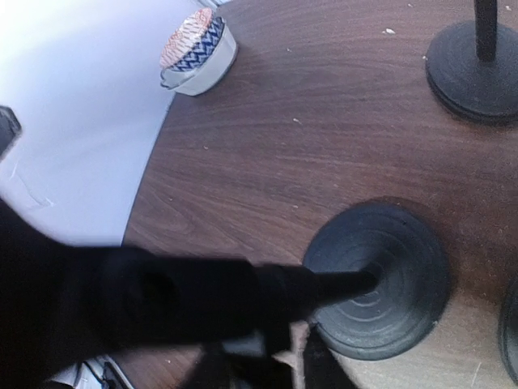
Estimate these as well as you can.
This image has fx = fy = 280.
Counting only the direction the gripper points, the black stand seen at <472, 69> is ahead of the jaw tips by 12.2 centimeters.
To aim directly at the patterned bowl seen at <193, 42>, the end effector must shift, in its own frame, up.
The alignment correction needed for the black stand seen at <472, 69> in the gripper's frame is 16.3 centimeters right and 11.3 centimeters up.
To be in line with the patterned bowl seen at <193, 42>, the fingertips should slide 9.9 centimeters left.
